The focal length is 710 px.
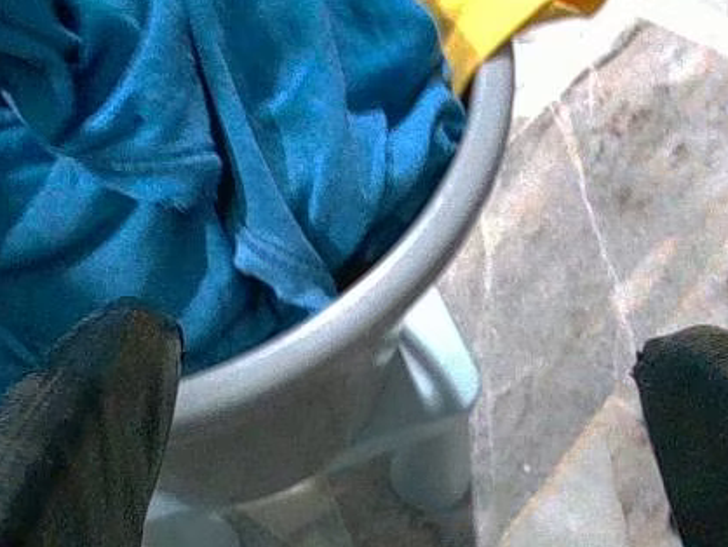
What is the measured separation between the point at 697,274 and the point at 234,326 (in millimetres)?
816

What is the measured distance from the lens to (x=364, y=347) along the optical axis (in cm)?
22.3

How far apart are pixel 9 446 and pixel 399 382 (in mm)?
499

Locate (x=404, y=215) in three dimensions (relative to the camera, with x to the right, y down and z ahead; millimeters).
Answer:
(15, -21, 257)

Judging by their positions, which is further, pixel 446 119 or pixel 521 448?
pixel 521 448

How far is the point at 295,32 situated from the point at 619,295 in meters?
0.76

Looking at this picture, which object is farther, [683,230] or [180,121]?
[683,230]

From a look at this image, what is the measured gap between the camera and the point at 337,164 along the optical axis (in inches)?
9.28

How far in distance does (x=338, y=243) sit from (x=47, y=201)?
0.311 ft

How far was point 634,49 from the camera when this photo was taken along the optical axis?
1095 millimetres

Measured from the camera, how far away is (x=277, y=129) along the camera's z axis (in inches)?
9.16

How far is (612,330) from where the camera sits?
0.87 m

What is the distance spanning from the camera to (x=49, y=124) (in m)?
0.20

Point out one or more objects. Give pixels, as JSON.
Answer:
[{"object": "basket wall", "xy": [361, 274]}]

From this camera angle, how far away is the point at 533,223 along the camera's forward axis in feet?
3.10

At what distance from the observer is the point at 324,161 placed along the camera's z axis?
0.768 feet

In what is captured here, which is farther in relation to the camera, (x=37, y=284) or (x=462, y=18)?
(x=462, y=18)

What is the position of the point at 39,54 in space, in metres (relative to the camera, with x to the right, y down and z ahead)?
(-0.087, -0.059, 0.189)
